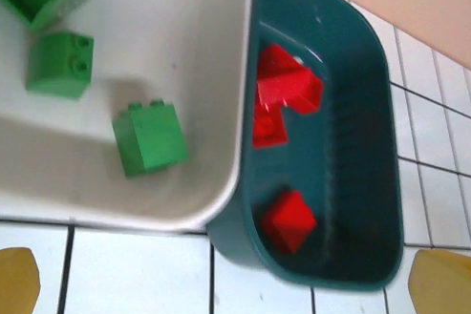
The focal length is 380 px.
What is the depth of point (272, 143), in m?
0.296
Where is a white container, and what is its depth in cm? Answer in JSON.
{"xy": [167, 15], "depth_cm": 30.5}
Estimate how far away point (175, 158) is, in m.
0.238
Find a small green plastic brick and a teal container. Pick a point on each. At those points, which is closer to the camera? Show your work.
Small green plastic brick: pixel (148, 133), depth ≈ 23.2 cm
Teal container: pixel (339, 160), depth ≈ 35.9 cm
Comparison: 23.2 < 35.9
Closer to the camera: small green plastic brick
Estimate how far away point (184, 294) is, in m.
0.252
